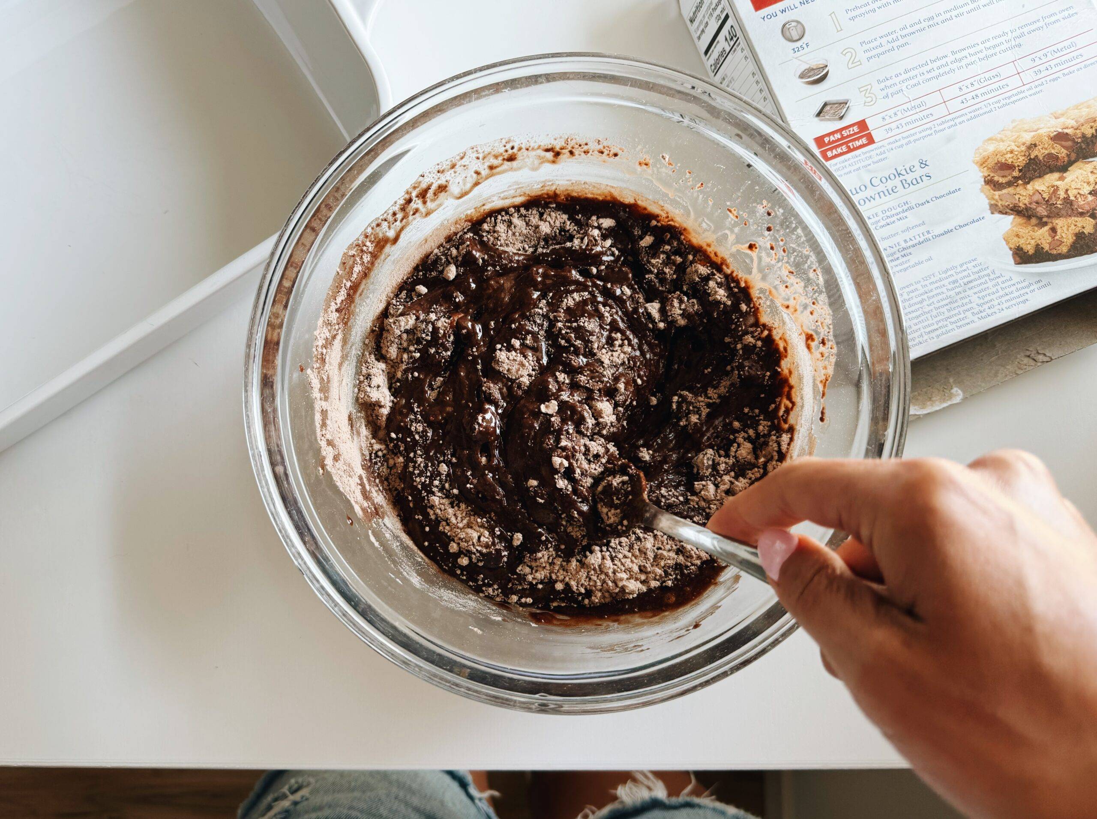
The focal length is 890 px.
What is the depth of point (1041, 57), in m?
0.339
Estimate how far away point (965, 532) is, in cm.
20.8
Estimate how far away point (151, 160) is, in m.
0.369
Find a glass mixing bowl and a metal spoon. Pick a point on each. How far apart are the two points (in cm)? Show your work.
Glass mixing bowl: pixel (629, 158), depth ≈ 33.4 cm
Metal spoon: pixel (643, 512), depth ≈ 31.0 cm
Gap across the image ≈ 13.0 cm
Depth gap = 33.4 - 31.0 = 2.4 cm
Distance = sqrt(gap across the image^2 + depth gap^2) = sqrt(13.0^2 + 2.4^2) = 13.2 cm
